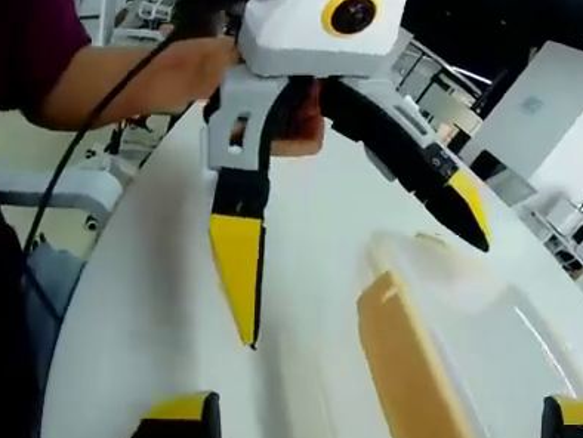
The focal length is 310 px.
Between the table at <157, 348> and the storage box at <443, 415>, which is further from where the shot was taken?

table

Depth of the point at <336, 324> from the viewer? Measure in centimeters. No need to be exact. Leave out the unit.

21

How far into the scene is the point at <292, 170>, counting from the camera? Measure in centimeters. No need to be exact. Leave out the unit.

38

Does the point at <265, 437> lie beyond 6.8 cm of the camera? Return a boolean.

True

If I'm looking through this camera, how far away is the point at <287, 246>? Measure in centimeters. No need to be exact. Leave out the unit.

26

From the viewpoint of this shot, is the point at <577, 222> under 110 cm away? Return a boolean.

False

